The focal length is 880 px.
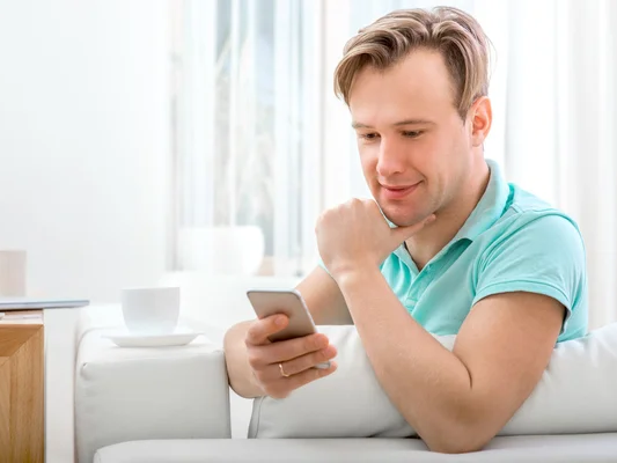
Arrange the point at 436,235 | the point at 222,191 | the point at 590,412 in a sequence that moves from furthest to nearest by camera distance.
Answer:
1. the point at 222,191
2. the point at 436,235
3. the point at 590,412

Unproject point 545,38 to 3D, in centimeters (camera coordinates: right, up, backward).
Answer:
(64, 52, -237)

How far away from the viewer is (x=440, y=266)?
1.33 metres

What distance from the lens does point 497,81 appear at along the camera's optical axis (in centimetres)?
251

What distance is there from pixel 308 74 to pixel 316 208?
0.55 meters

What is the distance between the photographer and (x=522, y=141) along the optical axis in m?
2.45

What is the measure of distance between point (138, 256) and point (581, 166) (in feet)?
8.03

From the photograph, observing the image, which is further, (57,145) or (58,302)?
(57,145)

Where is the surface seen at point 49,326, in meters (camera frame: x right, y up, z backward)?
(-1.15, -0.42, -3.91)

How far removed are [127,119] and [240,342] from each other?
3.18 metres

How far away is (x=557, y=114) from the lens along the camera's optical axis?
2.36 metres

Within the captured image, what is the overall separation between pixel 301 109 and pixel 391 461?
110 inches

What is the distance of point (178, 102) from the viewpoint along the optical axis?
13.6 ft

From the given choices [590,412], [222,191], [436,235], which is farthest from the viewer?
[222,191]

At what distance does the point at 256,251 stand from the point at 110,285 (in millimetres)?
784

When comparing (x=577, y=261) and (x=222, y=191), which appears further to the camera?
(x=222, y=191)

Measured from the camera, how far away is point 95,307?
197 cm

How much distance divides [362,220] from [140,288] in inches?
13.1

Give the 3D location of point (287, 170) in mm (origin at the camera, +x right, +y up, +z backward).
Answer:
(-86, 252, -3647)

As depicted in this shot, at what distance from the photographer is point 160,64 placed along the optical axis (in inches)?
167

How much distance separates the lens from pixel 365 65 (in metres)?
1.28

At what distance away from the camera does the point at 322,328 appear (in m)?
1.11

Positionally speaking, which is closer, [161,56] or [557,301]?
[557,301]
